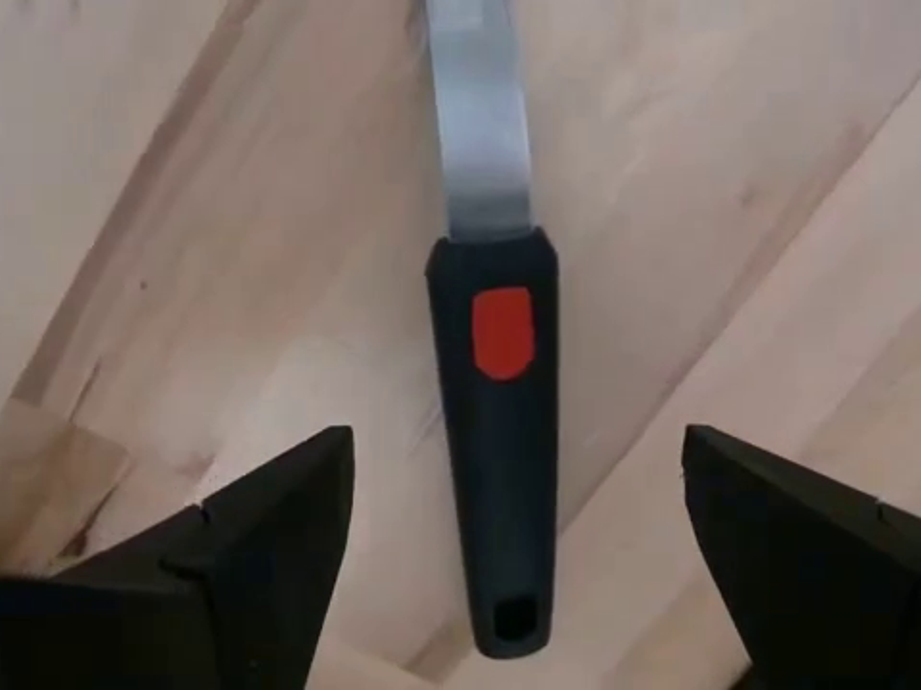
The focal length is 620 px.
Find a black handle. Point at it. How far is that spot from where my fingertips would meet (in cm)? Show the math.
Where the fingertips would meet: at (523, 459), depth ≈ 11.0 cm
Black handle: at (492, 280), depth ≈ 12.0 cm
Ahead = object depth - fingertip depth = 12.0 - 11.0 = 1.0 cm
Right of the fingertips ≈ -0.5 cm
Down from the fingertips ≈ -3.3 cm
Total distance = √(ahead² + right² + down²) = √(1.0² + (-0.5)² + (-3.3)²) = 3.5 cm
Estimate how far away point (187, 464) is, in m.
0.150
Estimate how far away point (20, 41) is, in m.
0.118
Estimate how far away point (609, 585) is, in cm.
18.3
